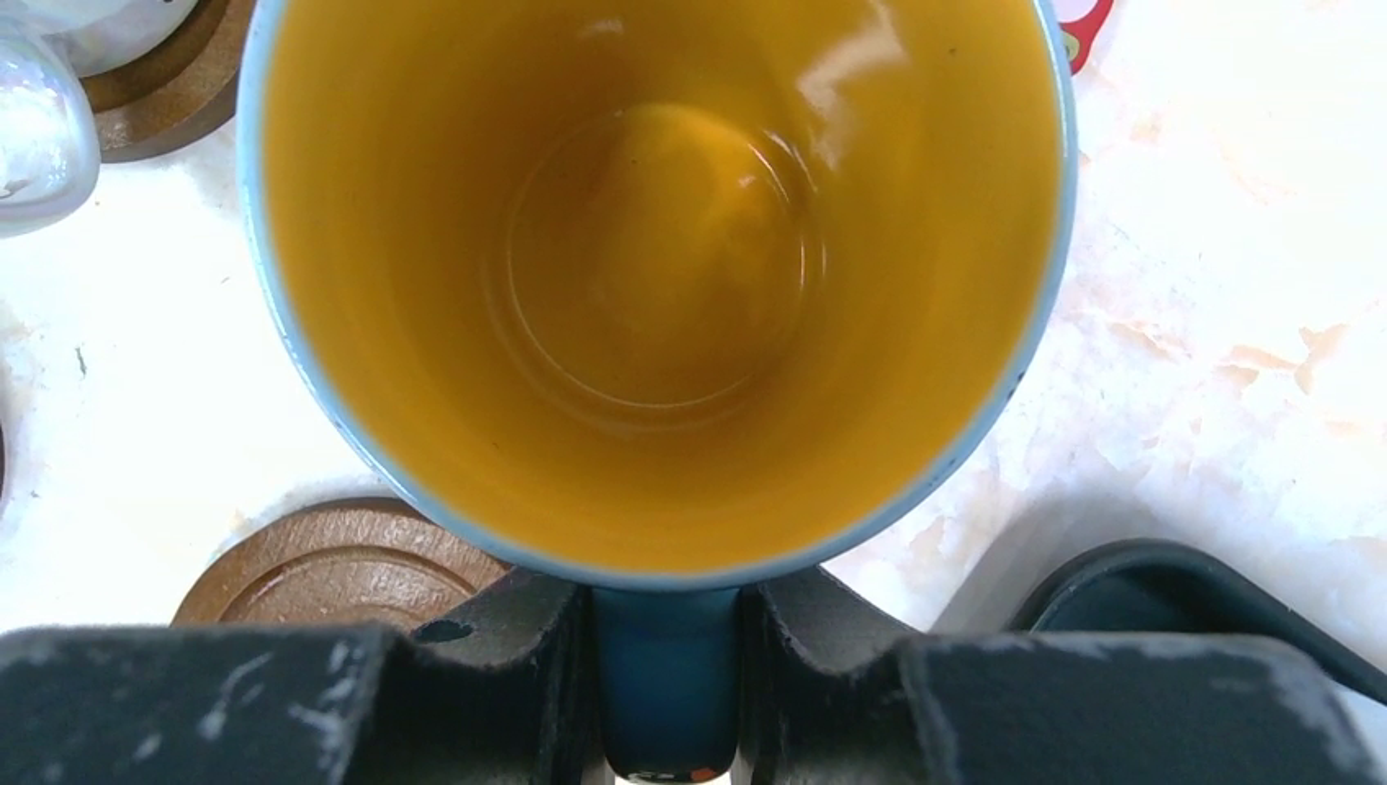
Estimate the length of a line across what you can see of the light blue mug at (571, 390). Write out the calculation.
Physical size ≈ 7.4 cm
Endpoints: (313, 390), (1013, 390)
Apparent size = 1013 - 313 = 700 px
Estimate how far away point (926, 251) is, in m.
0.102
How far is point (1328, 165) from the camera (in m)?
0.201
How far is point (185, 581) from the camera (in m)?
0.196
